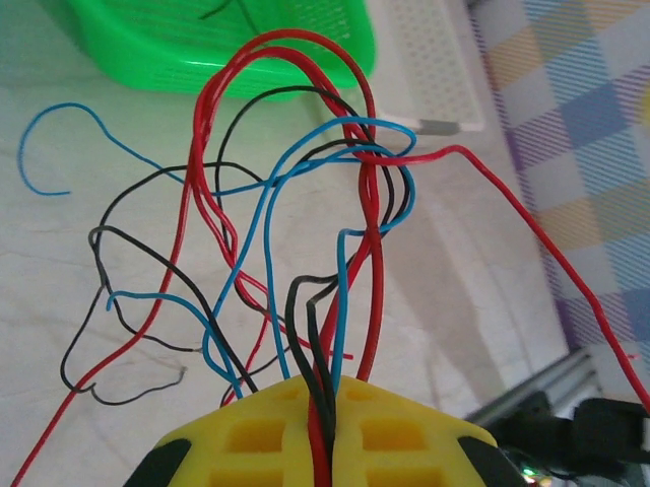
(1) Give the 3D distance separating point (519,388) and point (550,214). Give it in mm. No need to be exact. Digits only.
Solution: 365
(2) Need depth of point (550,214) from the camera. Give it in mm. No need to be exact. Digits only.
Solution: 755
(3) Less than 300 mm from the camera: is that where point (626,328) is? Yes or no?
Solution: No.
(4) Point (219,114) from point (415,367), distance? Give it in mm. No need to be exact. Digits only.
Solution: 333
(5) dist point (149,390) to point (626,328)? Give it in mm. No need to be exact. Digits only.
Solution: 760
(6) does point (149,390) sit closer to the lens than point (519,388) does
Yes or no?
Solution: Yes.
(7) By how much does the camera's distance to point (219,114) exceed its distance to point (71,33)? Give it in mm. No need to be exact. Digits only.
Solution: 63
